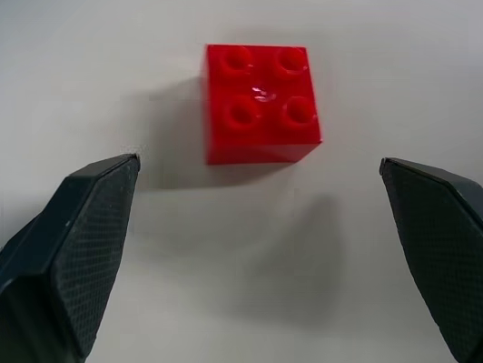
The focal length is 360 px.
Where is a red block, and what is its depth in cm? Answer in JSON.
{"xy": [260, 102], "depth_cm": 9.8}
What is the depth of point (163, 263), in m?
0.097
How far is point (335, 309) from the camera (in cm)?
9.9
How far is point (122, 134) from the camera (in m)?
0.110
